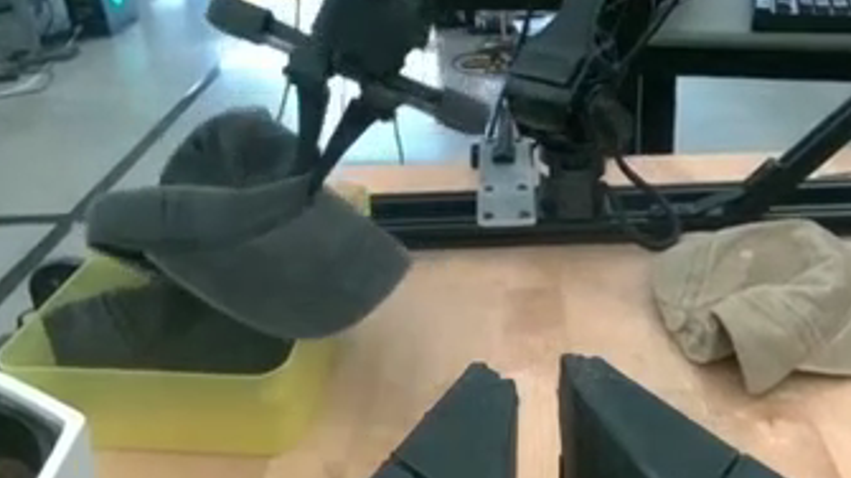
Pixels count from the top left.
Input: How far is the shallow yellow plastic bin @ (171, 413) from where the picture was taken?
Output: I'd say 48.7cm.
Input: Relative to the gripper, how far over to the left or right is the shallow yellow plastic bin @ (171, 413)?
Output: 17.7cm to the left.
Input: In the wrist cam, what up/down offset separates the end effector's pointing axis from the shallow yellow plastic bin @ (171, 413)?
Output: 21.0cm down.
